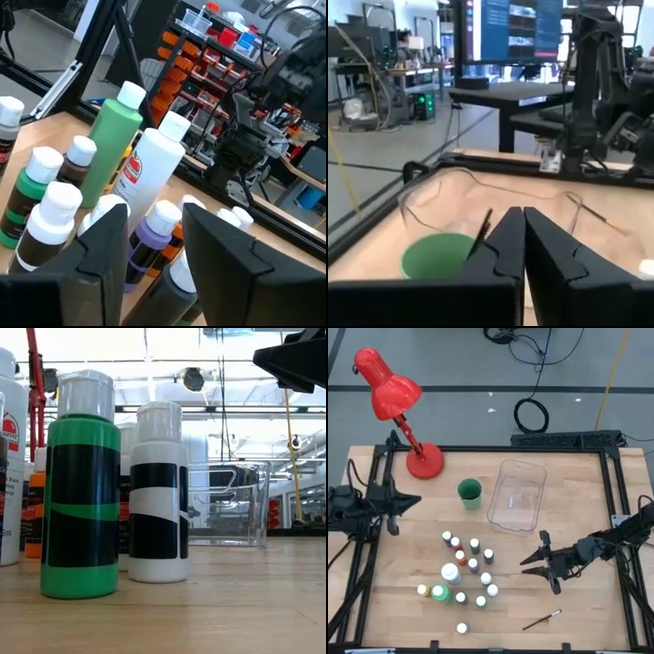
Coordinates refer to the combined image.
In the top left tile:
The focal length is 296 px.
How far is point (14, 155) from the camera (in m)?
0.41
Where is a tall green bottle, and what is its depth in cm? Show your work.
Location: (113, 140)
Edge pixels: (89, 136), (123, 153)
Size in pixels = sqrt((123 - 89)^2 + (153 - 136)^2) = 38 px
Real size: about 4.5 cm
Distance = focal length * real size / size in pixels = 296 * 4.5 / 38 = 35.1 cm
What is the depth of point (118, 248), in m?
0.08
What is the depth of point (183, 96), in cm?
230.4
